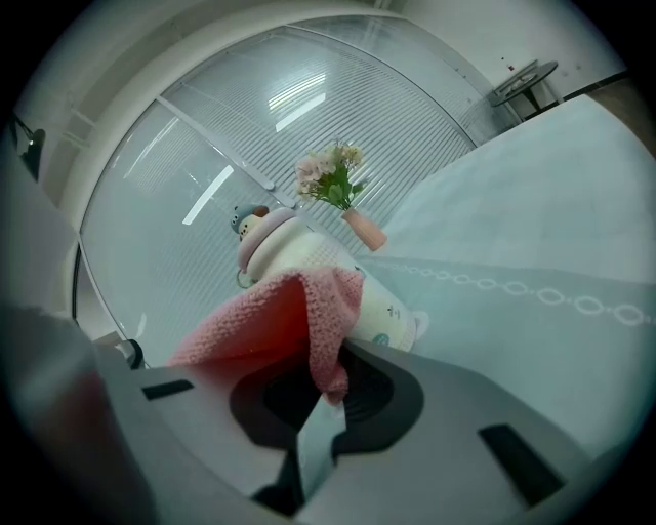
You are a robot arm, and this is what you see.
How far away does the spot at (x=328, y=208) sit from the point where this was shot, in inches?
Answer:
20
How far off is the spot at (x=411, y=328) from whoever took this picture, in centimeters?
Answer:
12
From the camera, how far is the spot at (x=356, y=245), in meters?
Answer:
0.54
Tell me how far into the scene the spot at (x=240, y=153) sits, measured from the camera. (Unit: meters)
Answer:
0.46
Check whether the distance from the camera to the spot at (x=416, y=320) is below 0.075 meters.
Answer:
no
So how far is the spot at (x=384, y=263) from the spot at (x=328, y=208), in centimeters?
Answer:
30
